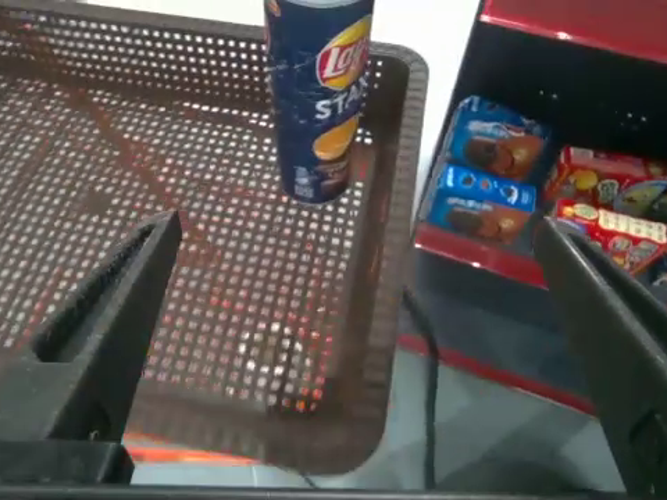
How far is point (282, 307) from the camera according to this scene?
37.1 cm

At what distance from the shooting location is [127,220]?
1.345ft

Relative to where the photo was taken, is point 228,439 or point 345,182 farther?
point 345,182

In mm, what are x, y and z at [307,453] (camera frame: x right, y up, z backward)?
(-15, -114, -252)

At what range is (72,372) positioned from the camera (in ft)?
0.249

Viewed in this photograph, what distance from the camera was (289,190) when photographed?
404 millimetres

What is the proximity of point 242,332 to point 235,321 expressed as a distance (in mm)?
11

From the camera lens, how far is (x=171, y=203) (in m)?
0.418

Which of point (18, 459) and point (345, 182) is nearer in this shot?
point (18, 459)

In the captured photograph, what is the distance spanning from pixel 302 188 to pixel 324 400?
0.174 meters

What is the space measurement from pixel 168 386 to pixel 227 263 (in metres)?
0.110

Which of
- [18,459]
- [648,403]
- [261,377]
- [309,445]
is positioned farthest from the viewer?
[261,377]

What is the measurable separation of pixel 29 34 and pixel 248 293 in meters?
0.356

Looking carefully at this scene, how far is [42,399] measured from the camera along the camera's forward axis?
71mm

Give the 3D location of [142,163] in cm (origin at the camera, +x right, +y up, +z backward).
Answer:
(-18.7, 8.5, -44.0)

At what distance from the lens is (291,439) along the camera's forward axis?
0.257 meters

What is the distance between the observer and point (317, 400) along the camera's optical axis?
0.336m
